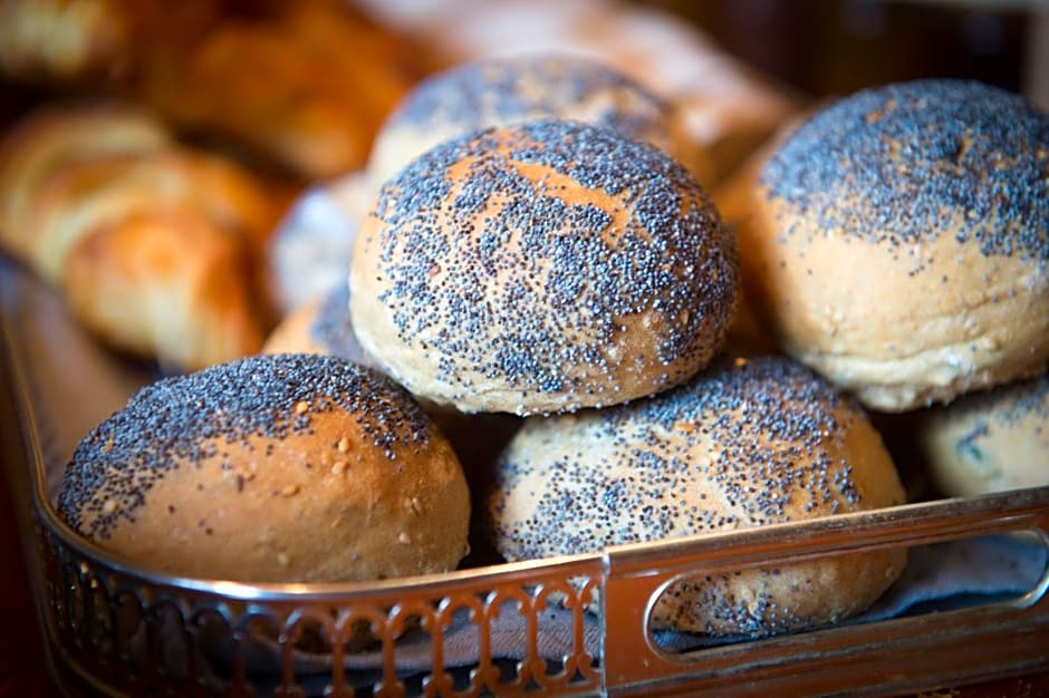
### Give me the range from the camera to the bread roll seen at 708,487.
around 32.8 cm

### Please estimate how far the croissant seen at 164,289 lies from the bread roll seen at 708,487.
around 21.3 cm

### Depth of the croissant seen at 164,289 minus depth of pixel 130,572?
around 18.6 cm

### Which one is closer up, pixel 781,410 or pixel 127,46?
pixel 781,410

